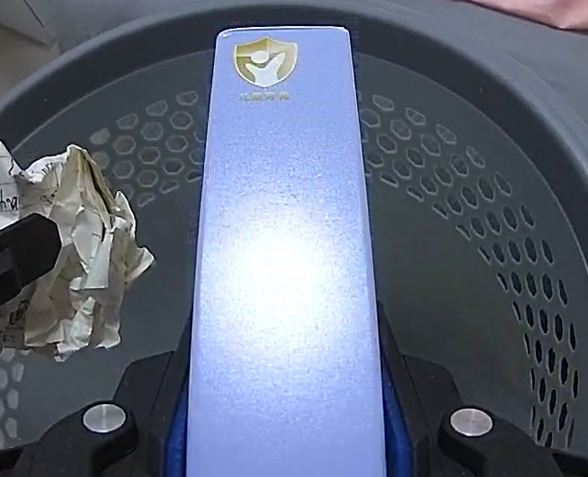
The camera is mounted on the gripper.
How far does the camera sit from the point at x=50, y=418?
241mm.
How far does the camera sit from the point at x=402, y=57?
180mm.
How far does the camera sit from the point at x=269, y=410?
85mm.
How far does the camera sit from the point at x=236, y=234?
100mm.
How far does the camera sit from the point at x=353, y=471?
80mm.
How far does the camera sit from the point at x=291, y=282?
95mm.
